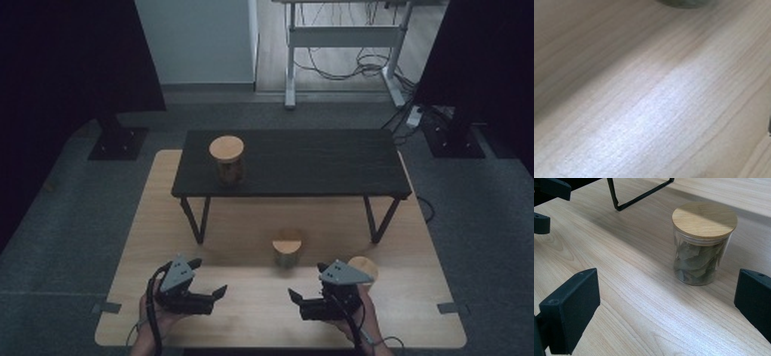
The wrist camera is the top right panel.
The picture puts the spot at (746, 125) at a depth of 19.8 centimetres.
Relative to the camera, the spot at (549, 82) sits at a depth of 19.7 centimetres.
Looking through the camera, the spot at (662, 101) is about 20.0 centimetres away.
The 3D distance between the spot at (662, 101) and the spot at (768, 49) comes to 9.2 centimetres.
